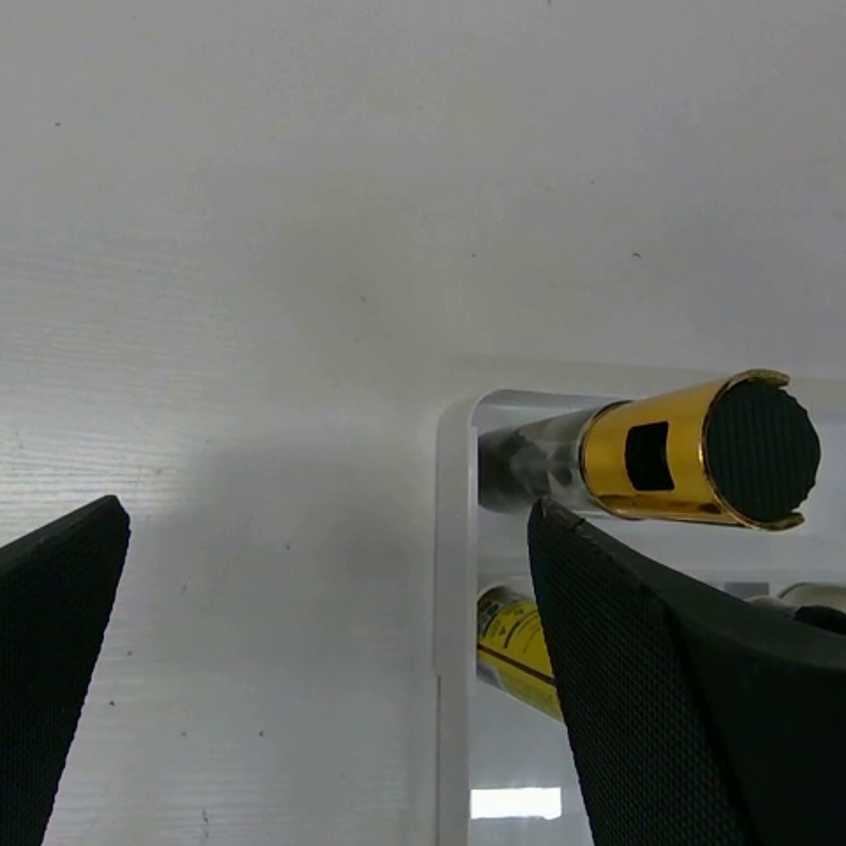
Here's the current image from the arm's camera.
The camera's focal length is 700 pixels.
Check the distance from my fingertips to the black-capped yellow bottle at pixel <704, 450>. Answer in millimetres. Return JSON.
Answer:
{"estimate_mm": 103}
